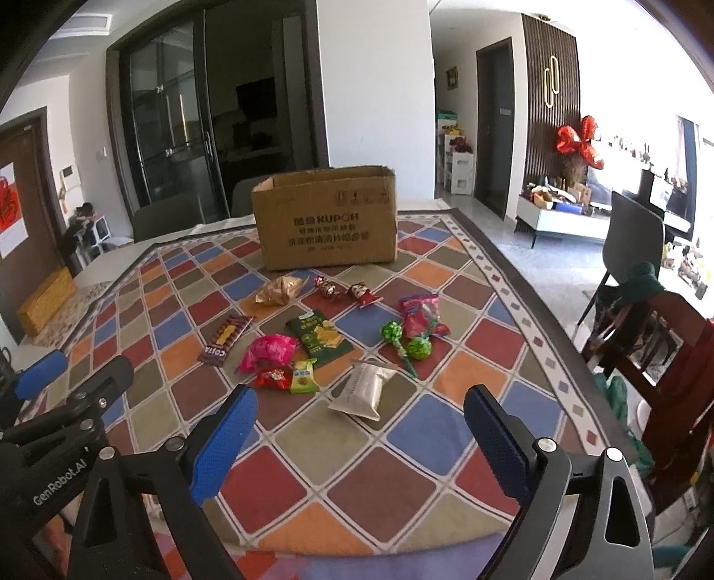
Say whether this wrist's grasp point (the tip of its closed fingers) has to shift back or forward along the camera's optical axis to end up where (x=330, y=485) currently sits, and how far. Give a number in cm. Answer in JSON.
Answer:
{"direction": "forward", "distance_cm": 6.4}

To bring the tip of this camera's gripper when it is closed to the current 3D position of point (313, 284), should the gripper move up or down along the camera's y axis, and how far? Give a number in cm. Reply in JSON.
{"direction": "up", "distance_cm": 7.3}

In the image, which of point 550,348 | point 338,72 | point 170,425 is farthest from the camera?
point 338,72

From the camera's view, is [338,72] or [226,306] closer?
[226,306]

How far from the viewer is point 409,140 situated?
128.8 cm

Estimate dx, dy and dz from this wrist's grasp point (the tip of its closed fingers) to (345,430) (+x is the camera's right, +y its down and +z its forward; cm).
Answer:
(-1.5, 7.8, 11.0)

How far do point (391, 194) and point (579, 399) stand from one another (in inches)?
14.97

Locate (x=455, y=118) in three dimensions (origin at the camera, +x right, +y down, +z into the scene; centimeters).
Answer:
(139.3, -278.4, 317.2)

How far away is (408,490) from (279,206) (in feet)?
1.340

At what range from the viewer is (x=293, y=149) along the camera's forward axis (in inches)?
58.87

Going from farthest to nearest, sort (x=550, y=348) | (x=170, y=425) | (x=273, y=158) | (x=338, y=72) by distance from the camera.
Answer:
(x=273, y=158) > (x=338, y=72) > (x=550, y=348) > (x=170, y=425)

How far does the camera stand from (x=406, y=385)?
276 millimetres

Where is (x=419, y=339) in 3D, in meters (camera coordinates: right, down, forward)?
(0.064, 0.035, 0.293)

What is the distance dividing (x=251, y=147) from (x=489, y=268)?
3551 mm

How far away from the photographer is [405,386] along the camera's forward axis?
27.4cm

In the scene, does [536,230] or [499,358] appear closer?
[499,358]

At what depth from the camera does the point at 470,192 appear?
3311mm

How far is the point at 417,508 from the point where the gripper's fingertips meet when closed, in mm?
135

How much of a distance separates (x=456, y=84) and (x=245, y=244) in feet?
13.600

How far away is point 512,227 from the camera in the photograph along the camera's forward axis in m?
2.405

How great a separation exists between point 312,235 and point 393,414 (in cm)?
30.5

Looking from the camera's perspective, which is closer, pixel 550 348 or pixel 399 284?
pixel 550 348

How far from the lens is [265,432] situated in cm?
23.7

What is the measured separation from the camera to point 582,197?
1.785 meters

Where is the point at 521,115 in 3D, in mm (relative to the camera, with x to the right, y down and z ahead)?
(1470, -1761, 1740)

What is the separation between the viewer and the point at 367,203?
0.401m

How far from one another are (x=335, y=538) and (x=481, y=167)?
3.817 meters
